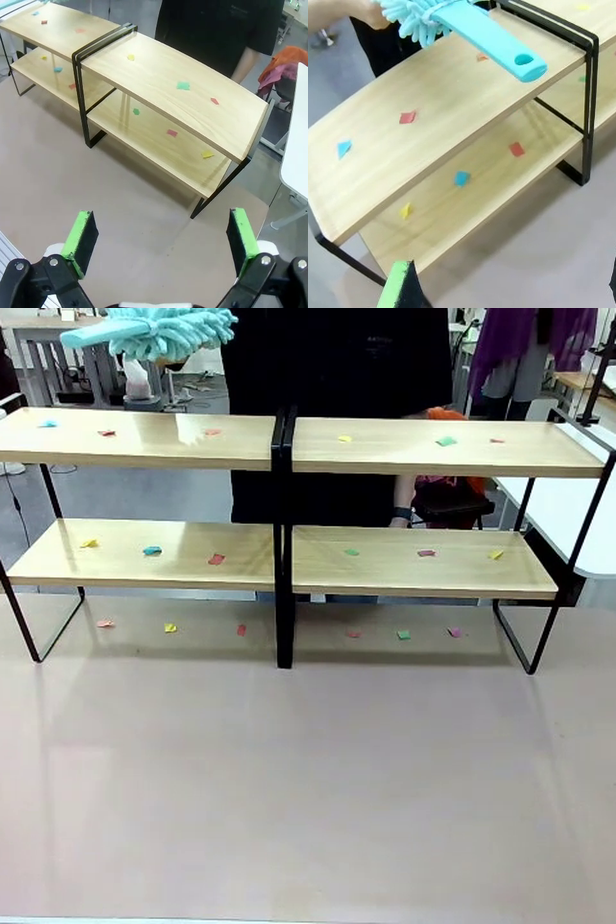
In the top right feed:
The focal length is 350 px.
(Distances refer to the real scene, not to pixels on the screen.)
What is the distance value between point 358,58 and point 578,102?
8.528ft

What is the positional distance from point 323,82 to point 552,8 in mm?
2653

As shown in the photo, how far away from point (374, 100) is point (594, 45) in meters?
0.305

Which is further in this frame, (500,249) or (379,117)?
(500,249)

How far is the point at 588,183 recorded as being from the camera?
691 millimetres

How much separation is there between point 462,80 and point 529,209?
0.344 metres

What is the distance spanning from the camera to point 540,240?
644 millimetres

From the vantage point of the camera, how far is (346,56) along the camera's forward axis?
115.61 inches

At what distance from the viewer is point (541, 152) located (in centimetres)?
57.2

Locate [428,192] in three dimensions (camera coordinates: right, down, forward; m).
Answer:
(-0.057, 0.063, 0.581)

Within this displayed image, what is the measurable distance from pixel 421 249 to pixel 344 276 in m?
0.299

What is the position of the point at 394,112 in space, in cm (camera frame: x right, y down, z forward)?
(-8.9, -5.4, 44.8)

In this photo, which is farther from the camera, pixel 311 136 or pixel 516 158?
pixel 516 158

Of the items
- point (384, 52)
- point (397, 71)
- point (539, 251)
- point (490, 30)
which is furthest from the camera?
point (384, 52)

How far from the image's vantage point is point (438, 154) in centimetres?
38.8

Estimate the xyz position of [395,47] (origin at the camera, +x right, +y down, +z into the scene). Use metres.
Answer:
(-0.187, -0.290, 0.921)

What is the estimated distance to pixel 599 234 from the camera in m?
0.619

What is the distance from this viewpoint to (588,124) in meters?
0.536

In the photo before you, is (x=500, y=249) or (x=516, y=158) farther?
(x=500, y=249)

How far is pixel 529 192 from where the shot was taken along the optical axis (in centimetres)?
71.4

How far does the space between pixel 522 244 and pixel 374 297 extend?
321 millimetres

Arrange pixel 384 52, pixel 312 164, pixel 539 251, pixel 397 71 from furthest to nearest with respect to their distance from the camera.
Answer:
pixel 384 52, pixel 539 251, pixel 397 71, pixel 312 164

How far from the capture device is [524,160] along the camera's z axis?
1.870 feet
